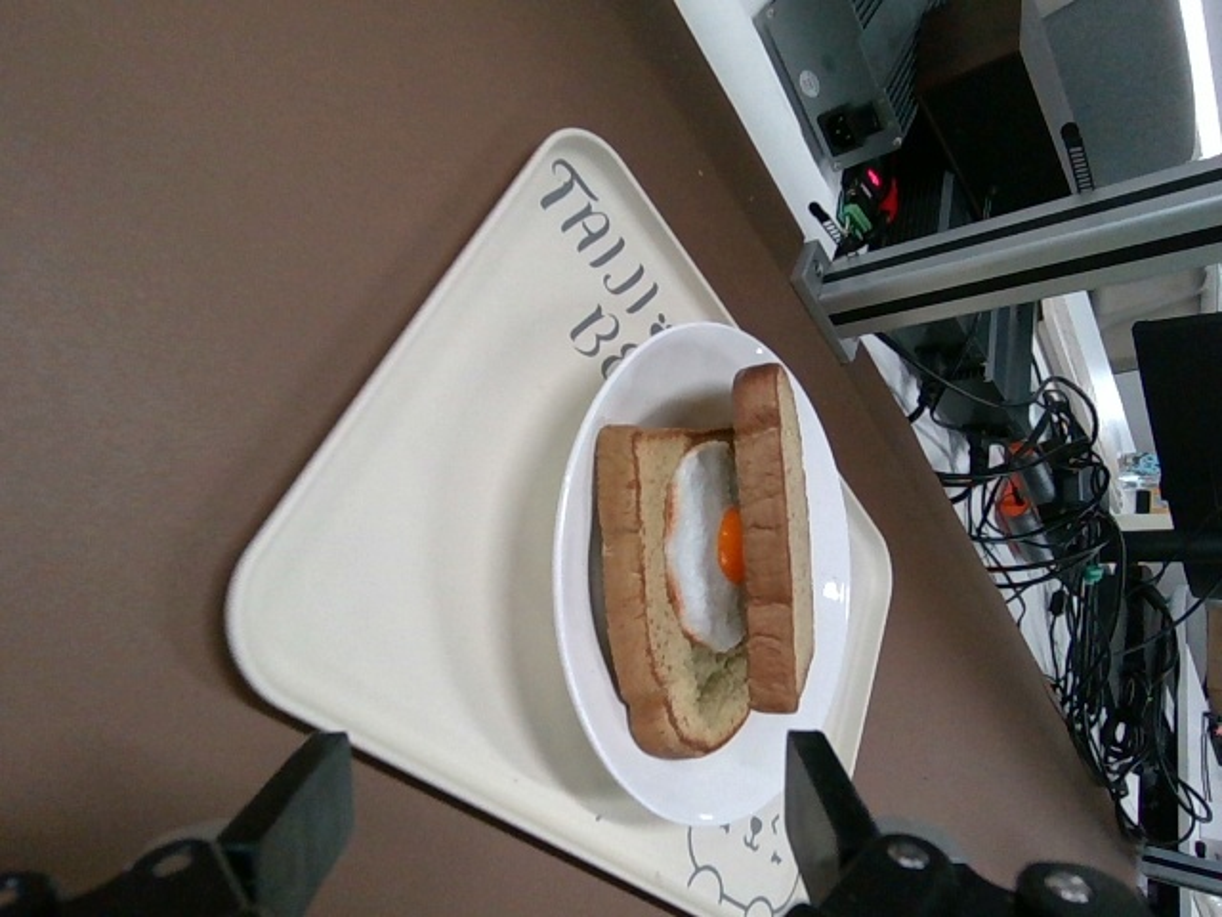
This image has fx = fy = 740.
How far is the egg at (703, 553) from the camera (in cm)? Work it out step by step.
True size ≈ 8.3 cm
Endpoints: (700, 446), (706, 644)
Apparent size = √((706 − 700)² + (644 − 446)²) = 198 px
Distance from the camera = focal length × true size / apparent size = 740 × 8.3 / 198 = 31.0 cm
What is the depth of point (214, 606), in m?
0.21
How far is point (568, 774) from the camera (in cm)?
29.7
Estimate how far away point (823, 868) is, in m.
0.12
